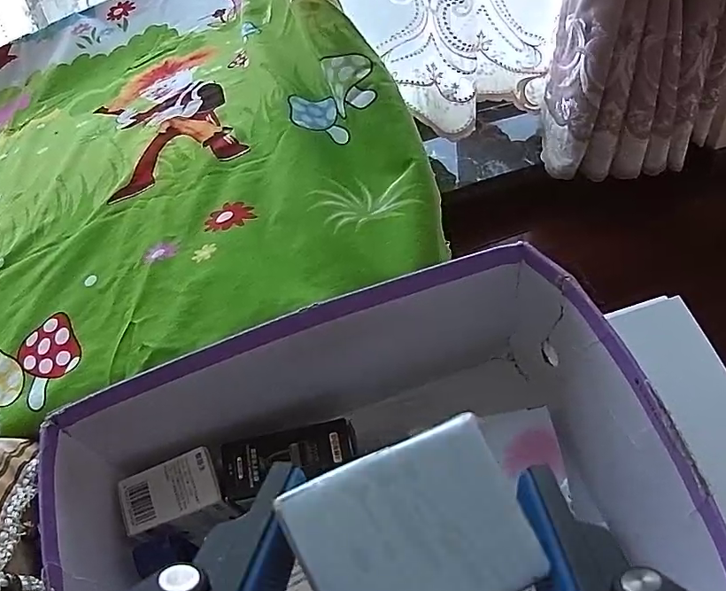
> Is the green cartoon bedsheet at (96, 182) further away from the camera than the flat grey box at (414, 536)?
yep
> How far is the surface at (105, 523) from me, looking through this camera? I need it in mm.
approx. 289 millimetres
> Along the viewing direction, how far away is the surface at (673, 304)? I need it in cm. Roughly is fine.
approx. 38 centimetres
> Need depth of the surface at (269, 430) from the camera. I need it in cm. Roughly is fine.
approx. 34 centimetres
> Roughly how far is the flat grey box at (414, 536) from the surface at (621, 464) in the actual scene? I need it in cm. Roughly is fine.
approx. 22 centimetres
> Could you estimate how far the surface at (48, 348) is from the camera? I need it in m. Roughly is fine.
approx. 0.32 metres
